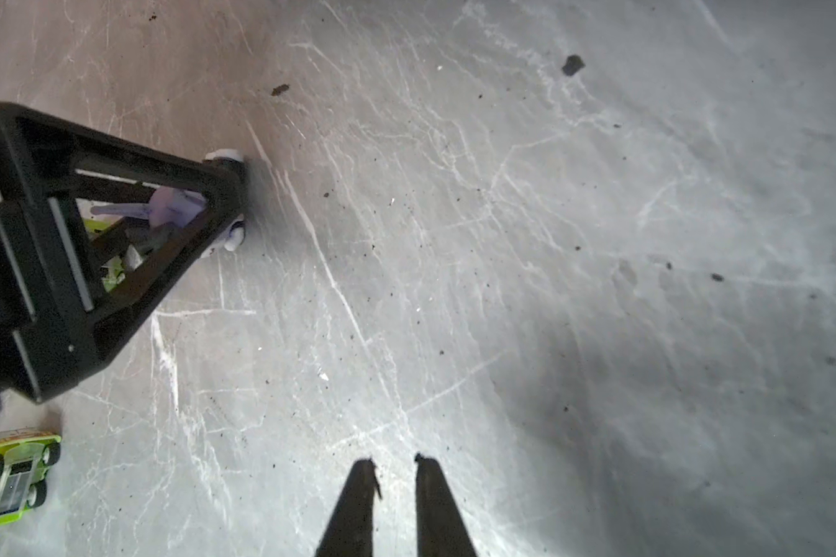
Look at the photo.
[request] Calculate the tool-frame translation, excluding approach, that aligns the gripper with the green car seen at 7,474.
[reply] Left: 8.0 in / down: 4.5 in.
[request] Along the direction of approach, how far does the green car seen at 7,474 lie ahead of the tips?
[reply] 3.4 in.
